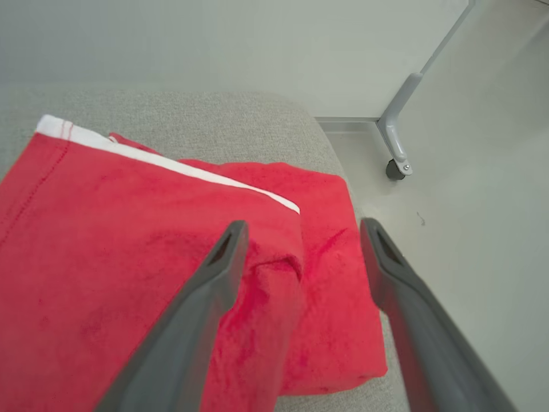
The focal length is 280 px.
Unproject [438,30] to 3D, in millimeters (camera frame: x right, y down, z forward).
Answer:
(366, -393, 598)

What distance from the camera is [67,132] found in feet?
0.542

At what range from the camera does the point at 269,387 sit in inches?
6.63

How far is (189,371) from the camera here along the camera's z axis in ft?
0.207

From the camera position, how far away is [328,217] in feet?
0.787

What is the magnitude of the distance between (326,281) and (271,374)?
0.071m

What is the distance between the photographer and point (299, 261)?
190mm

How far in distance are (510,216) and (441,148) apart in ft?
1.054

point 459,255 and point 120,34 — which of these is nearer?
point 120,34

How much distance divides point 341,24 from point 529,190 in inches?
37.91

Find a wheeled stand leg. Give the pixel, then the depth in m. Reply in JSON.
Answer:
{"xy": [398, 166], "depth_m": 0.799}

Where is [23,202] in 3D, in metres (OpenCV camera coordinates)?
(-0.127, -0.002, 0.146)

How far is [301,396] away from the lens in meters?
0.190

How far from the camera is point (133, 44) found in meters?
0.505

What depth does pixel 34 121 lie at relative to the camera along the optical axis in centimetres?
24.3

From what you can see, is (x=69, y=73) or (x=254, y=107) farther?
(x=69, y=73)

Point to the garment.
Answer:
(115, 269)

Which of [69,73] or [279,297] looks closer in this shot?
[279,297]

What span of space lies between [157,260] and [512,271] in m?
1.005
